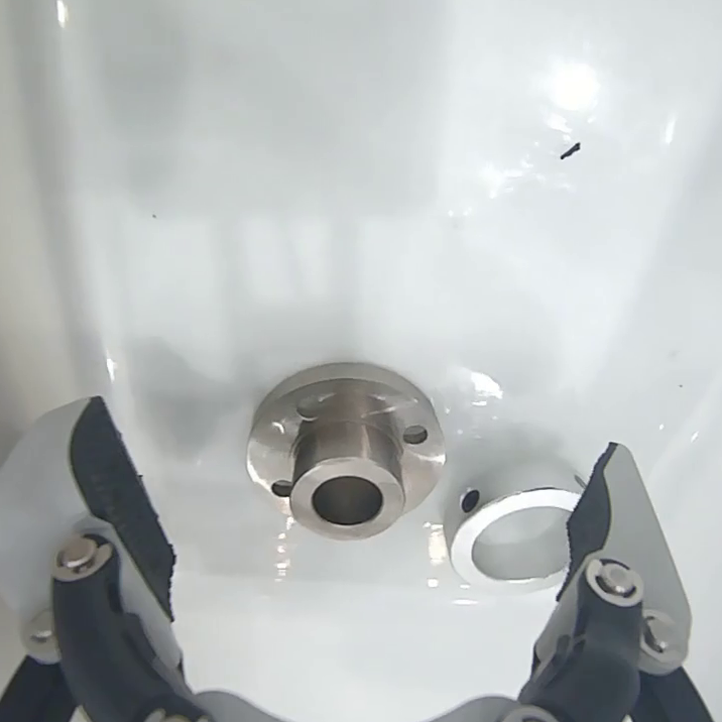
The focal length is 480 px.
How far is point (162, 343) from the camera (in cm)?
12.2
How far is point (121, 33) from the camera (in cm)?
8.5
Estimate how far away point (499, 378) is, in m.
0.133
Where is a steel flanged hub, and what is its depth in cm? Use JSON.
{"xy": [347, 450], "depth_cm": 11.8}
